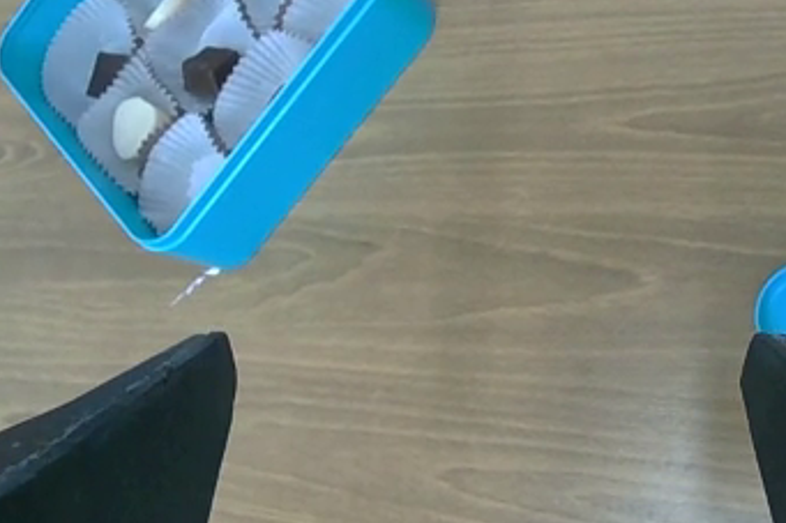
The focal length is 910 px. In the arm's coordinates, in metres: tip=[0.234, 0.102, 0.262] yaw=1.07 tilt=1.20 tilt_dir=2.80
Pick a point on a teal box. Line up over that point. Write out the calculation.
Teal box: at (383, 33)
Going straight down, the gripper lands at: (713, 493)
Offset right in the image ≈ -0.136 m
Offset up in the image ≈ 0.223 m
Image right, in the arm's axes = (cos(yaw), sin(yaw)) = (cos(1.07), sin(1.07)) = (0.480, 0.877)
Image up, in the arm's axes = (-sin(yaw), cos(yaw)) = (-0.877, 0.480)
Move = offset right × image right + offset up × image up = -0.136 × (0.480, 0.877) + 0.223 × (-0.877, 0.480) = (-0.261, -0.012) m
New position = tip + move = (0.234, 0.102) + (-0.261, -0.012) = (-0.027, 0.090) m
Length of the move = √((-0.261)² + (-0.012)²) = 0.261 m
Lined up before moving (within 0.02 m)? 0.261 ≥ 0.02, so no
